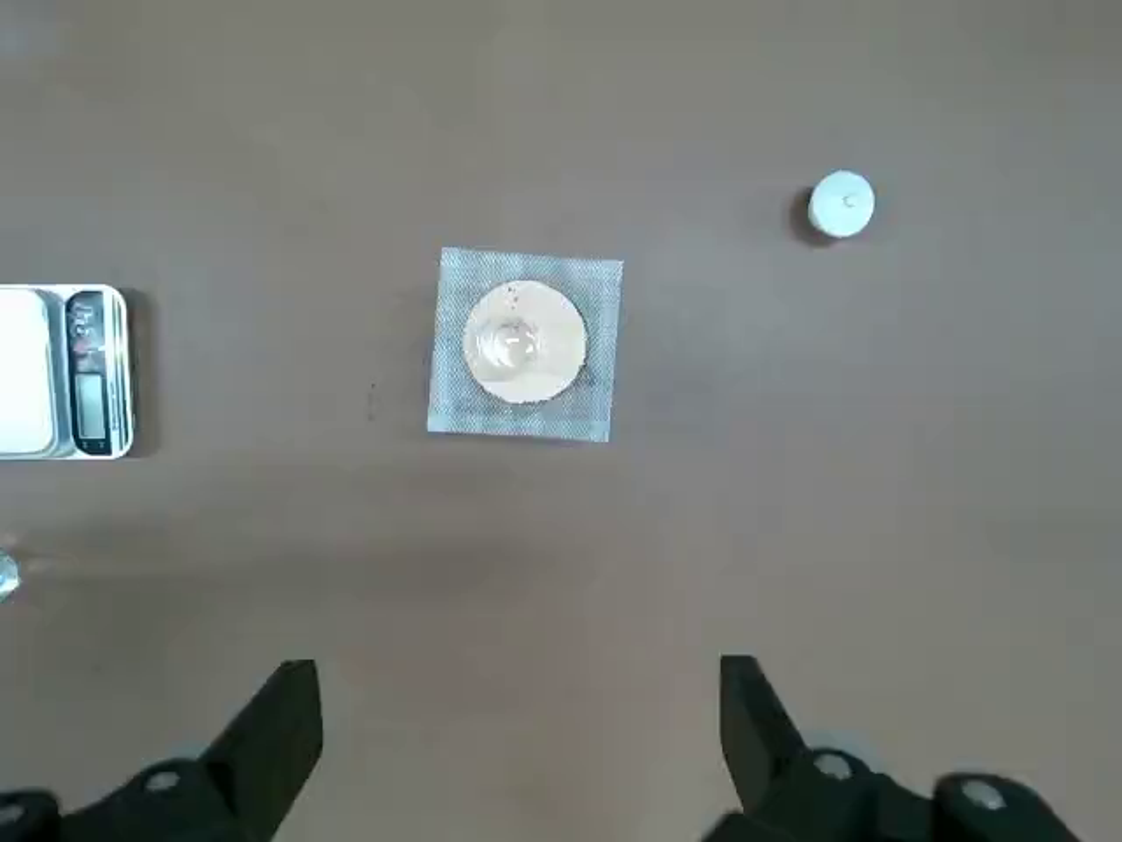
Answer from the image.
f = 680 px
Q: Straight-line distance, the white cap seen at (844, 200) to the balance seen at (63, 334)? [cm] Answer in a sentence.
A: Measured in 3D, the distance from the white cap seen at (844, 200) to the balance seen at (63, 334) is 65.7 centimeters.
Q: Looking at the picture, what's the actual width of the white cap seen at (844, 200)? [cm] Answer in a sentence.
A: The span of the white cap seen at (844, 200) from edge to edge is 5.3 centimeters.
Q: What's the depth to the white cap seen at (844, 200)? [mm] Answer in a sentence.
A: The range from the camera to the white cap seen at (844, 200) is 544 millimeters.
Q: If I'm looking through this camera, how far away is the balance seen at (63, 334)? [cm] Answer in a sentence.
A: The balance seen at (63, 334) lies at roughly 56.9 centimeters from the camera.
